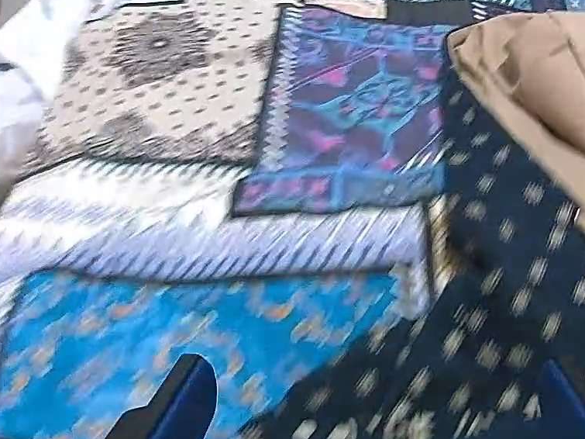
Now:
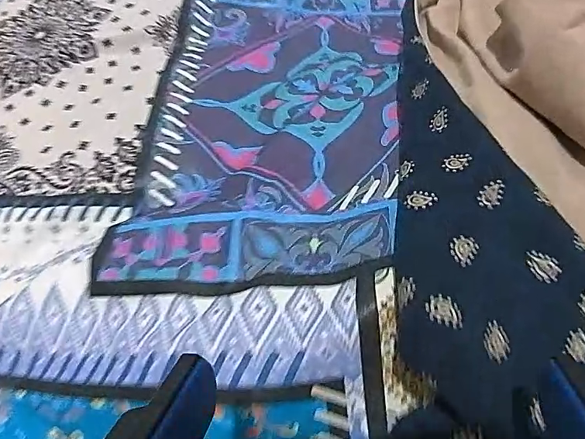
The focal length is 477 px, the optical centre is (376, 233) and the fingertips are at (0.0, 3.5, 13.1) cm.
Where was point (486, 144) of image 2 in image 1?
[498, 130]
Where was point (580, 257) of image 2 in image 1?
[556, 190]
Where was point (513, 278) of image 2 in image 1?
[515, 200]
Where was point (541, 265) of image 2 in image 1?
[531, 194]
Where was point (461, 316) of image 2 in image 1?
[485, 216]
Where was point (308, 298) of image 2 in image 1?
[389, 215]
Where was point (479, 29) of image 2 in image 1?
[493, 60]
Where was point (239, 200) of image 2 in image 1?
[335, 163]
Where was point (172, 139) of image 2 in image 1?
[277, 126]
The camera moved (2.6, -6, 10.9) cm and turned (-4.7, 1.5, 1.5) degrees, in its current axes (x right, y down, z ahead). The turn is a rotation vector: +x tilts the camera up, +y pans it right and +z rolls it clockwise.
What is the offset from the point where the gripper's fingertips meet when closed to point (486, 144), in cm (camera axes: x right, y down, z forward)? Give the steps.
Match in image 1: (498, 130)
Lens distortion: too large to triangulate
Depth by eye ≈ 19.0 cm
Right of the camera ≈ 4.5 cm
Down from the camera ≈ -3.7 cm
From the fingertips = (right, down, depth) - fingertips = (4.5, -3.7, 19.0) - (0.0, 3.5, 13.1) = (4.5, -7.2, 5.9) cm
If I closed now, would that point be between the fingertips? no
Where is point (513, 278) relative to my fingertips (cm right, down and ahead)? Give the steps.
Match in image 1: (515, 200)
Lens distortion: small
Without the rotation = (515, 200) rotated by (4.7, -1.5, -1.5) degrees = (501, 157)
Parallax in y = 157 - 278 = -121 px
Pixels from centre = 157 - 233 = -76 px
Depth = (focal length × move down - pixels from centre × move ahead) / parallax = (477 × (-6) - (-76) × 10.9) / (-121) = (-2862 - (-828.4)) / (-121) = -2033.6 / (-121) = 16.8 cm
Right of the camera ≈ 5.0 cm
Down from the camera ≈ 1.6 cm
From the fingertips = (right, down, depth) - fingertips = (5.0, 1.6, 16.8) - (0.0, 3.5, 13.1) = (5.0, -1.9, 3.7) cm
If I closed now, would that point be between the fingertips? no
